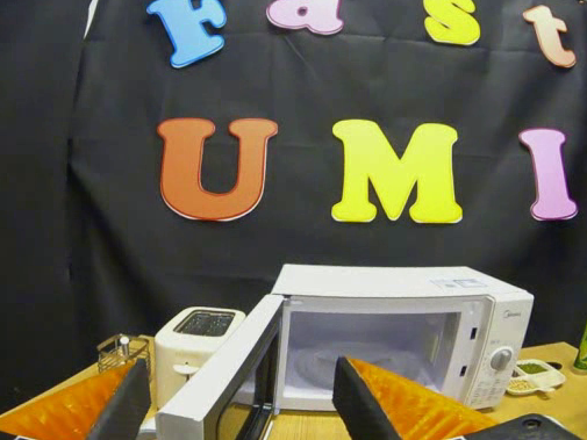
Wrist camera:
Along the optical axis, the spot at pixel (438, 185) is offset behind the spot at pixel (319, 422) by 402 mm.
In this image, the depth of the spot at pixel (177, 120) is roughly 892 mm.
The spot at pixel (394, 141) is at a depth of 917 mm.
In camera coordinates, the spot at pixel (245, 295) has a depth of 881 mm.
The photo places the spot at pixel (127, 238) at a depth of 855 mm.
